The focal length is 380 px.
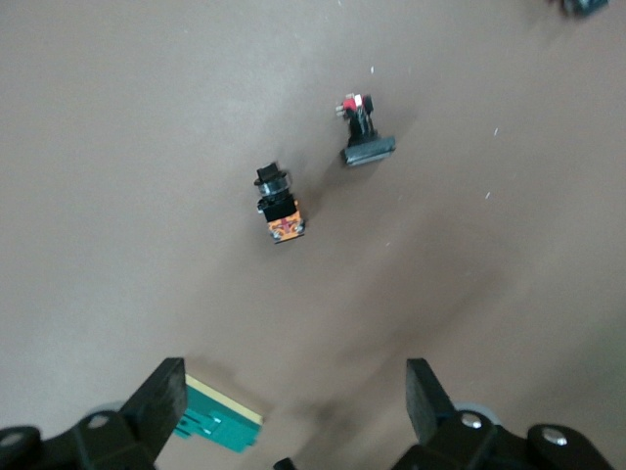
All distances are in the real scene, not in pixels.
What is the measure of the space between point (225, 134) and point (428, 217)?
0.765ft

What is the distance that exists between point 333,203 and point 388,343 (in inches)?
7.51

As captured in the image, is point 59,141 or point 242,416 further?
point 242,416

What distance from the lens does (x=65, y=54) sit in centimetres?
35.0

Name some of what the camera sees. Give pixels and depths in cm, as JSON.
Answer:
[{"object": "green switch", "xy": [219, 420], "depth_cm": 45.2}, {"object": "black flat-headed button", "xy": [361, 132], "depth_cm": 36.3}]

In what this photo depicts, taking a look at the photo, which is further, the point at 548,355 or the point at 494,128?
the point at 548,355

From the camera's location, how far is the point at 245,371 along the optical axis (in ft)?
1.532

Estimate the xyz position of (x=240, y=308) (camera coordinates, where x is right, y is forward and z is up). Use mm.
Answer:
(-88, 440, -84)

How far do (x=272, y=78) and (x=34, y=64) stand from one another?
0.221 m

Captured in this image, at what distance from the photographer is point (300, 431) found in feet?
1.646

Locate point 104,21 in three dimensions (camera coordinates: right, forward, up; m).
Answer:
(-0.193, 0.342, 0.197)

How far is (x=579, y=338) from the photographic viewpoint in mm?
479

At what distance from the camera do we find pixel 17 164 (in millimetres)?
378

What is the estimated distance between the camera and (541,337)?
1.558 ft

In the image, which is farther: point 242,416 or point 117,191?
point 242,416

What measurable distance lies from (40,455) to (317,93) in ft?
1.126

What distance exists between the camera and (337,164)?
0.393 m

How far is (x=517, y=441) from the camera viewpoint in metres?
0.103
